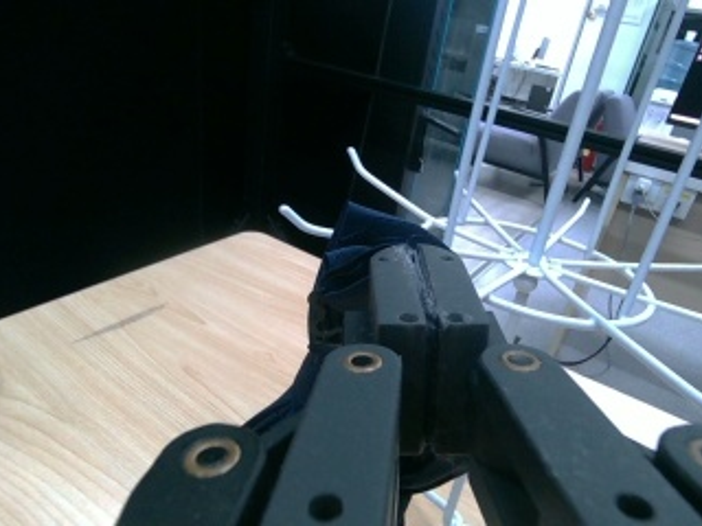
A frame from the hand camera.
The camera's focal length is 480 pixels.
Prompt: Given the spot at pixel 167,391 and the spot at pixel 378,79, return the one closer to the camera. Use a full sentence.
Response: Looking at the spot at pixel 167,391 and the spot at pixel 378,79, what sits nearer the lens is the spot at pixel 167,391.

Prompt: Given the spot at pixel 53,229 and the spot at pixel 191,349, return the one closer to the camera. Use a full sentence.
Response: Looking at the spot at pixel 53,229 and the spot at pixel 191,349, what sits nearer the lens is the spot at pixel 191,349.

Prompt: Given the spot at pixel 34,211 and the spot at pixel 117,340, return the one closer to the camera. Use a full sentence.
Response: Looking at the spot at pixel 34,211 and the spot at pixel 117,340, what sits nearer the lens is the spot at pixel 117,340.

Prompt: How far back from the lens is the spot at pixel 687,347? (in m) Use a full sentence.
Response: Looking through the camera, the spot at pixel 687,347 is about 1.816 m away.

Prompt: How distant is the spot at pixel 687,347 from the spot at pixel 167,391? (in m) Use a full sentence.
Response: The vector from the spot at pixel 167,391 to the spot at pixel 687,347 has a length of 2.074 m.

